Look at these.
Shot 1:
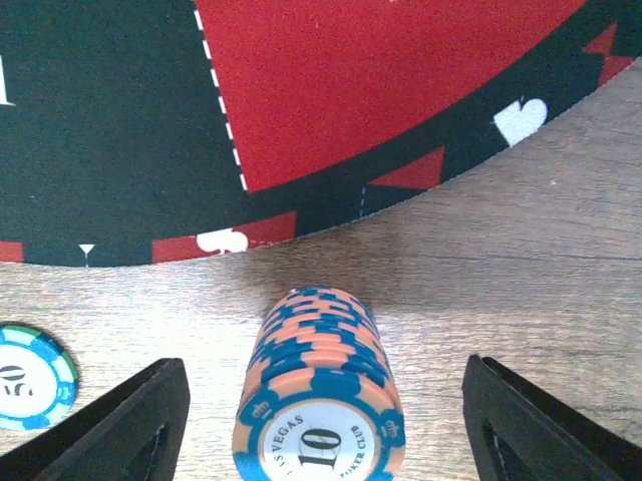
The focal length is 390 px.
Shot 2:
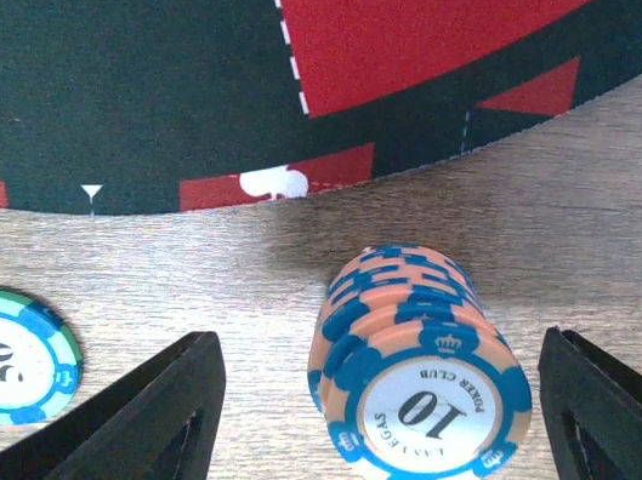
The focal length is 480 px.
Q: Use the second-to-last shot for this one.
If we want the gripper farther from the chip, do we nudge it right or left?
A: Right.
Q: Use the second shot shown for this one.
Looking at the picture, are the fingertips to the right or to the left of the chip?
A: Right.
